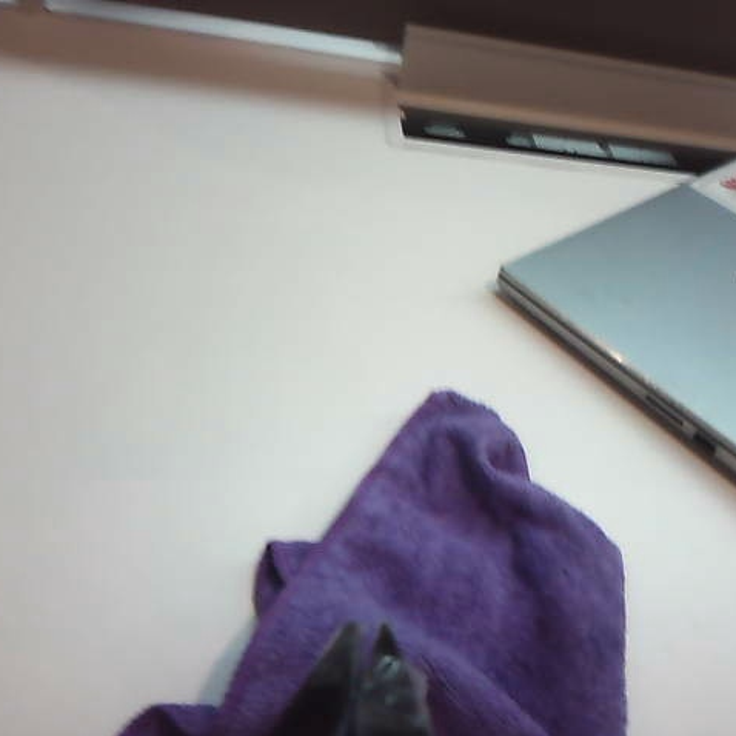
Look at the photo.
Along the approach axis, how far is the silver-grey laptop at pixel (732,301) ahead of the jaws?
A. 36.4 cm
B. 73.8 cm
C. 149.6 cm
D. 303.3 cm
A
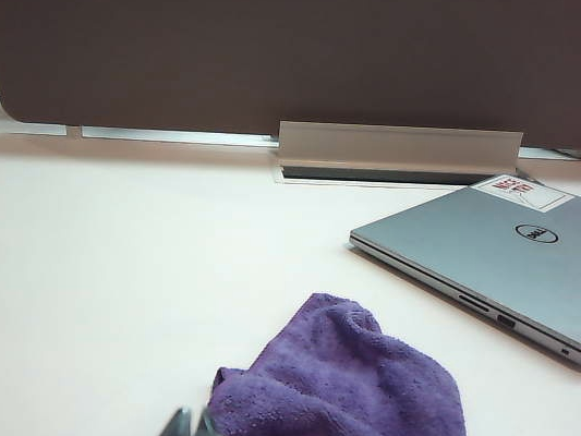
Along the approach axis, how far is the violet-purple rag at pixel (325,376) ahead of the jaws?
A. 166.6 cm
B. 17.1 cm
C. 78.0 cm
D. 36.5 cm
B
